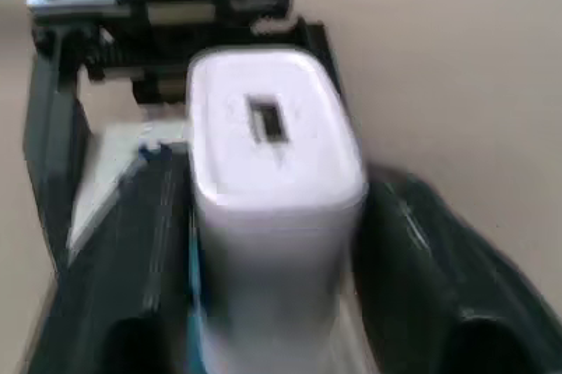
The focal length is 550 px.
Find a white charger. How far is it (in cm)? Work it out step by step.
Position in the image: (276, 158)
Edge pixels: (196, 222), (359, 213)
Size in pixels = √((359 - 196)² + (222 - 213)²) = 163 px
Physical size ≈ 2.3 cm
Depth = focal length · physical size / size in pixels = 550 · 2.3 / 163 = 7.8 cm
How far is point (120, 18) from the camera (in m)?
0.158
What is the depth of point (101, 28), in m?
0.163
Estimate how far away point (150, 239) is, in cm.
7.0
